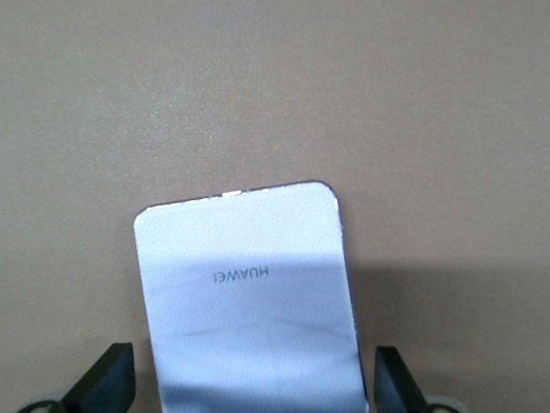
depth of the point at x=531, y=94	161mm.
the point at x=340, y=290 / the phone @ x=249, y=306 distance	31mm.
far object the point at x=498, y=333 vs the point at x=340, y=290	The point at x=498, y=333.
